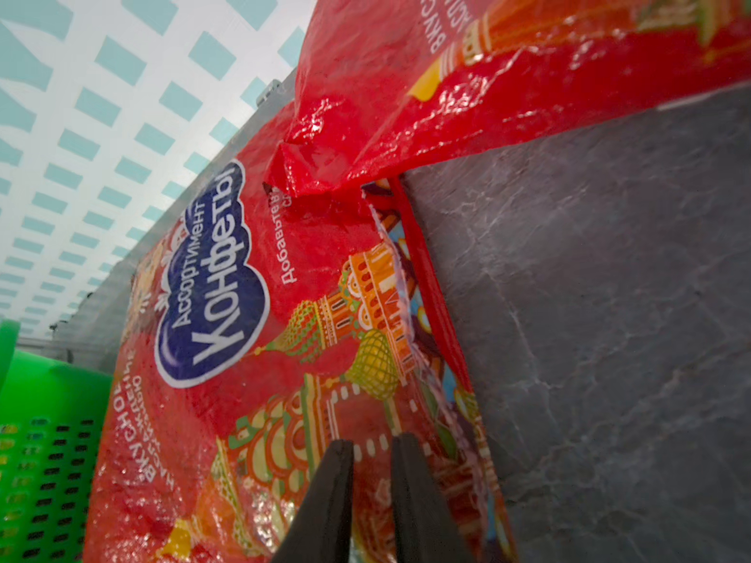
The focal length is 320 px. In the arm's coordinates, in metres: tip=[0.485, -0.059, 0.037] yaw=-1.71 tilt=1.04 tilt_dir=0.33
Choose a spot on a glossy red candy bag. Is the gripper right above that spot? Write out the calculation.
Glossy red candy bag: at (291, 345)
Where the gripper would land: (374, 465)
Offset right in the image ≈ -0.038 m
Offset up in the image ≈ 0.037 m
Image right, in the arm's axes = (cos(yaw), sin(yaw)) = (cos(-1.71), sin(-1.71)) = (-0.139, -0.990)
Image up, in the arm's axes = (-sin(yaw), cos(yaw)) = (0.990, -0.139)
Move = offset right × image right + offset up × image up = -0.038 × (-0.139, -0.990) + 0.037 × (0.990, -0.139) = (0.042, 0.032) m
Goal = tip + move = (0.485, -0.059) + (0.042, 0.032) = (0.527, -0.027) m
Distance to move = √(0.042² + 0.032²) = 0.053 m
Lined up (within 0.02 m)? 0.053 ≥ 0.02, so no
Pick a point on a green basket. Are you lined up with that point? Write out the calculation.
Green basket: at (5, 516)
Where the gripper would land: (374, 465)
Offset right in the image ≈ -0.214 m
Offset up in the image ≈ -0.031 m
Image right, in the arm's axes = (cos(yaw), sin(yaw)) = (cos(-1.71), sin(-1.71)) = (-0.139, -0.990)
Image up, in the arm's axes = (-sin(yaw), cos(yaw)) = (0.990, -0.139)
Move = offset right × image right + offset up × image up = -0.214 × (-0.139, -0.990) + (-0.031) × (0.990, -0.139) = (-0.001, 0.216) m
Goal = tip + move = (0.485, -0.059) + (-0.001, 0.216) = (0.484, 0.157) m
Distance to move = √((-0.001)² + 0.216²) = 0.216 m
Lined up (within 0.02 m)? 0.216 ≥ 0.02, so no
